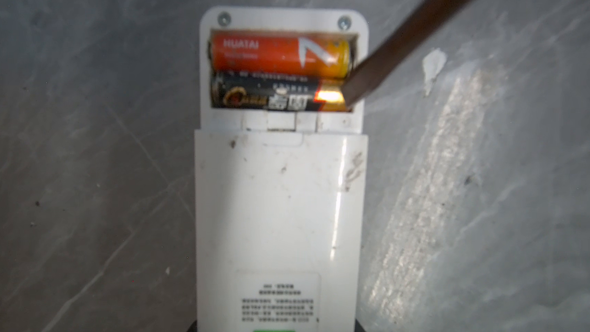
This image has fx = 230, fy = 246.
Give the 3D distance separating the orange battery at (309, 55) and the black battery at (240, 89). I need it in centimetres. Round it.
2
